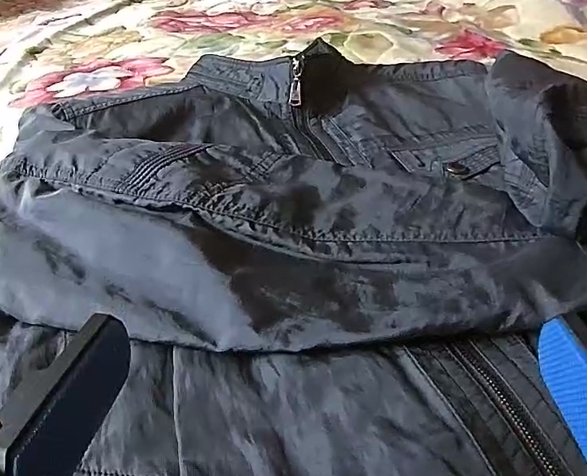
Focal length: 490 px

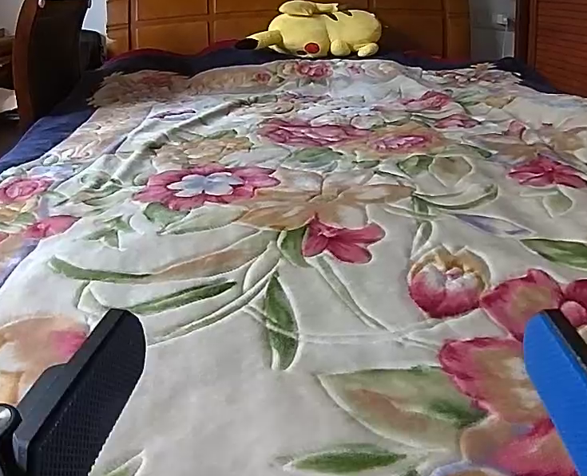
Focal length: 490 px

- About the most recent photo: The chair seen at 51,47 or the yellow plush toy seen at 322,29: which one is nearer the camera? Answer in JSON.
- {"estimate": "chair"}
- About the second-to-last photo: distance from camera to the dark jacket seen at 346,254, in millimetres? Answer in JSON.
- {"estimate_mm": 262}
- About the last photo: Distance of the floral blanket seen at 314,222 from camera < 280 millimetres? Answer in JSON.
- {"estimate": false}
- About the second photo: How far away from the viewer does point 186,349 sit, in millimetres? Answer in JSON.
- {"estimate_mm": 386}
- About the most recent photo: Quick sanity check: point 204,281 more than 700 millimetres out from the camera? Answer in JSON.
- {"estimate": false}
